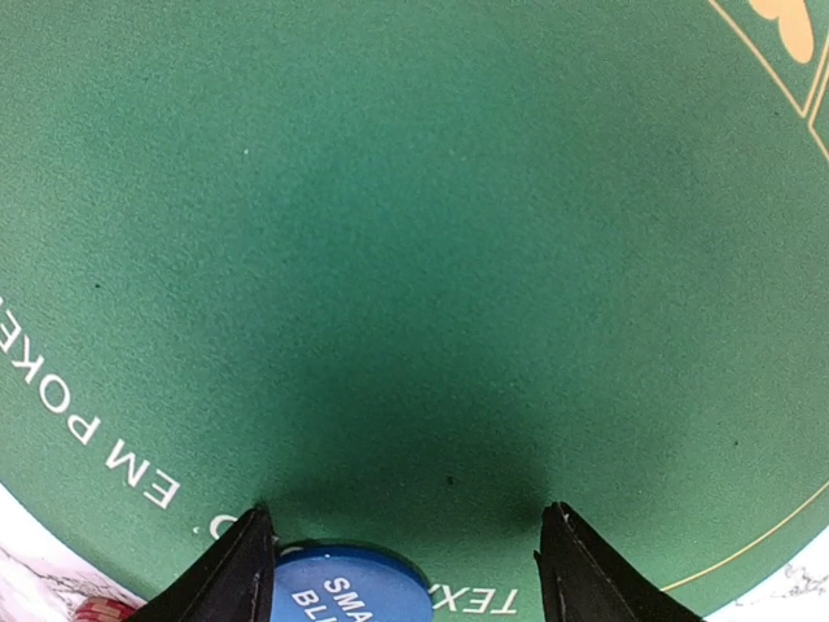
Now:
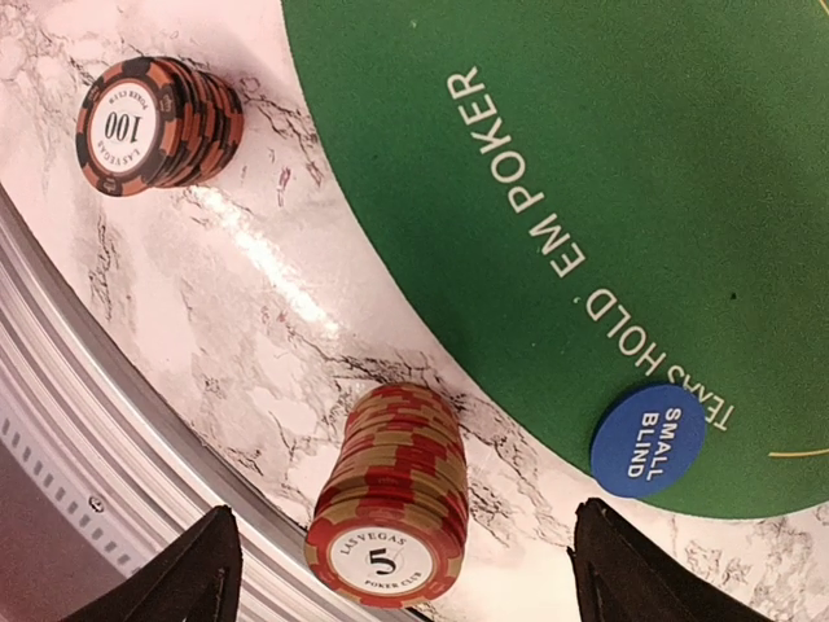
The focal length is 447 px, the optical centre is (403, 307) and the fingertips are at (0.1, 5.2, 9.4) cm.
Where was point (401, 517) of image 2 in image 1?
out of view
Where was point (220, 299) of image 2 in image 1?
out of view
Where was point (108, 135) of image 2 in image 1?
out of view
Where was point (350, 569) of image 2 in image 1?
out of view
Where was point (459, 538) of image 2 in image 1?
out of view
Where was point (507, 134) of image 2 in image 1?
[38, 354]
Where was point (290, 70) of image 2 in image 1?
out of view
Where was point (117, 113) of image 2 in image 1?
out of view
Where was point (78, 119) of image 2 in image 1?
out of view
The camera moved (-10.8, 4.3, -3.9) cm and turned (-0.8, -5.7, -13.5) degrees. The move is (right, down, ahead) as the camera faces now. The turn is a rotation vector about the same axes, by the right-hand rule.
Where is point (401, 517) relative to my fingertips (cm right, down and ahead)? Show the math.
Same point in image 1: out of view, so can't triangulate
Depth by eye ≈ 9.4 cm
Right of the camera ≈ -0.1 cm
Down from the camera ≈ 4.7 cm
From the fingertips = (right, down, depth) − fingertips = (-0.1, 4.7, 9.4) − (0.1, 5.2, 9.4) = (-0.2, -0.5, 0.0) cm
Is that point where the fingertips would close? yes
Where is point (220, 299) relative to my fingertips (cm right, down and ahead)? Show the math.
Same point in image 1: out of view, so can't triangulate
Depth by eye ≈ 15.0 cm
Right of the camera ≈ -6.5 cm
Down from the camera ≈ -0.3 cm
From the fingertips = (right, down, depth) − fingertips = (-6.5, -0.3, 15.0) − (0.1, 5.2, 9.4) = (-6.6, -5.5, 5.6) cm
Is that point where the fingertips would close? no
